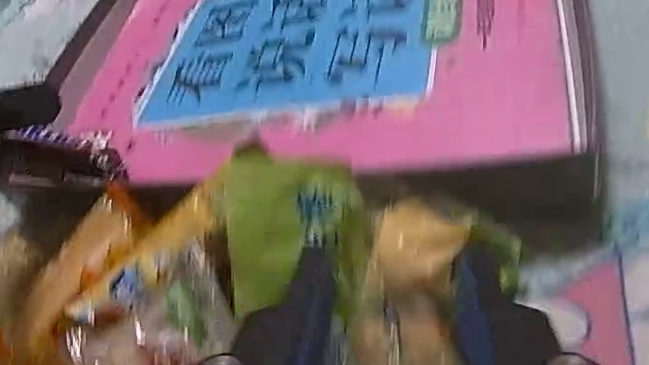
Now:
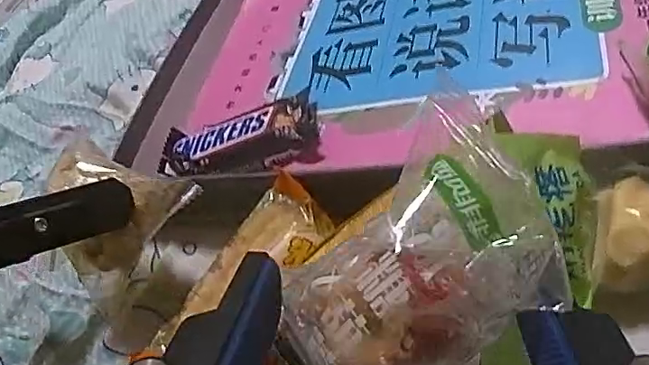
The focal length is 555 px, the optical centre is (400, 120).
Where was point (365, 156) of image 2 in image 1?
[192, 169]
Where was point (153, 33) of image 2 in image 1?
[57, 41]
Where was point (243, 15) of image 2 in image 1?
[130, 26]
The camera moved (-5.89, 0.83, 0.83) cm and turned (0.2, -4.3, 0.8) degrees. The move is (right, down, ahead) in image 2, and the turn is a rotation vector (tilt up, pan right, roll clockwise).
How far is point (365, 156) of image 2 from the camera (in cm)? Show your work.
Match in image 1: (192, 169)
Lens distortion: too large to triangulate
Depth ≈ 24.4 cm
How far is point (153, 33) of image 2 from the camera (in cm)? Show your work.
Match in image 1: (57, 41)
Lens distortion: too large to triangulate
Depth ≈ 40.3 cm
